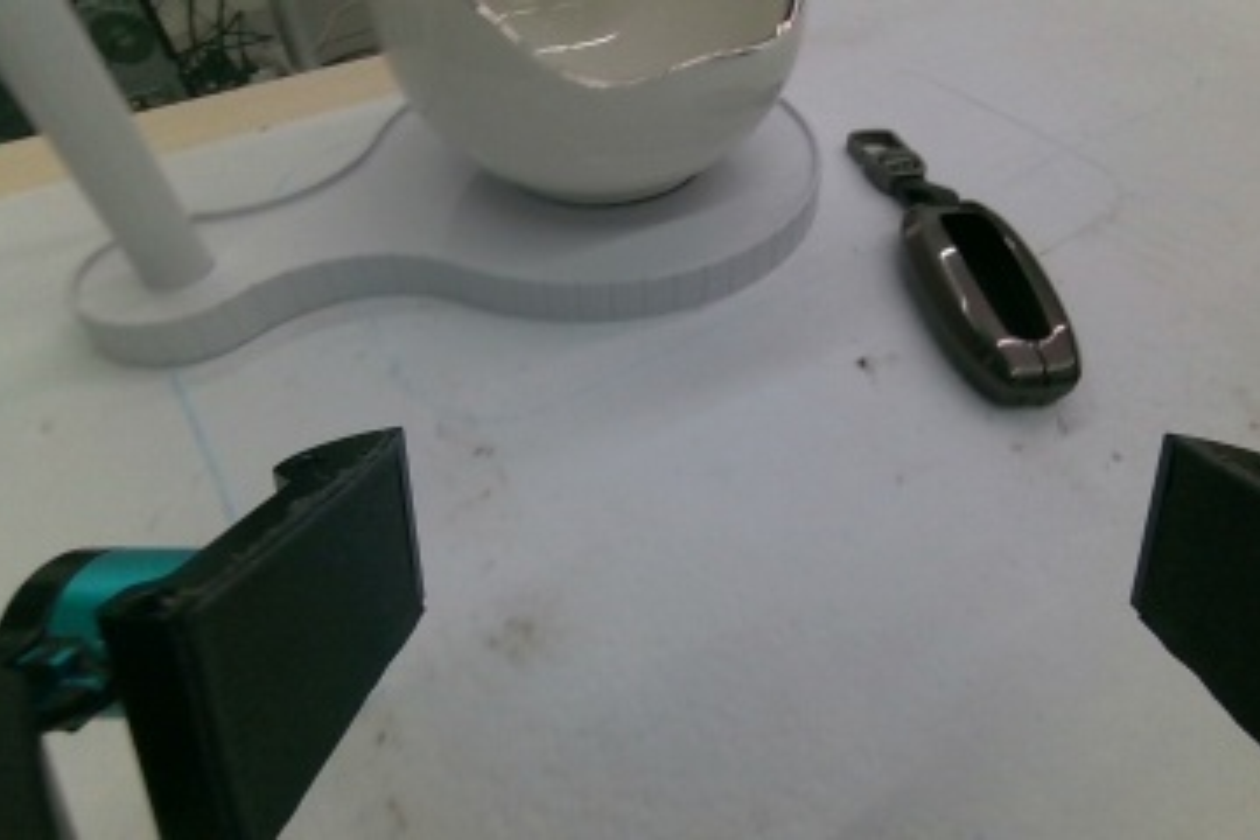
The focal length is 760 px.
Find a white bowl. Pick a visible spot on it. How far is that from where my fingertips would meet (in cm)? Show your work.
Where the fingertips would meet: at (765, 470), depth ≈ 11.4 cm
White bowl: at (593, 96), depth ≈ 20.2 cm
Ahead = object depth - fingertip depth = 20.2 - 11.4 = 8.8 cm
Right of the fingertips ≈ -3.8 cm
Down from the fingertips ≈ -9.4 cm
Total distance = sqrt(ahead^2 + right^2 + down^2) = sqrt(8.8^2 + (-3.8)^2 + (-9.4)^2) = 13.4 cm
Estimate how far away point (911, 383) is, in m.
0.23
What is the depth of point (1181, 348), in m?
0.24
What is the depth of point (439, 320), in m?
0.24
